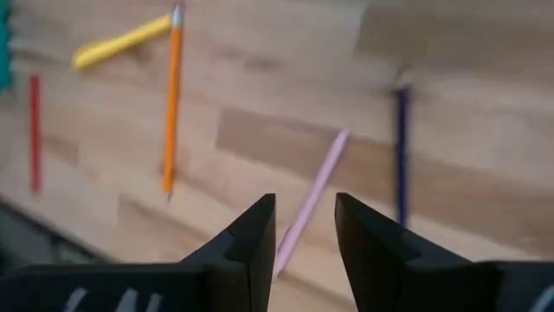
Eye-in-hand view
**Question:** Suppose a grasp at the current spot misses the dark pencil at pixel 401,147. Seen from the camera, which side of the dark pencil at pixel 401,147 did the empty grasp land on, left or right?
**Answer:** Left

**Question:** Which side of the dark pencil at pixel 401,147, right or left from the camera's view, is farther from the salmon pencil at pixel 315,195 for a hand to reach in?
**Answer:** Right

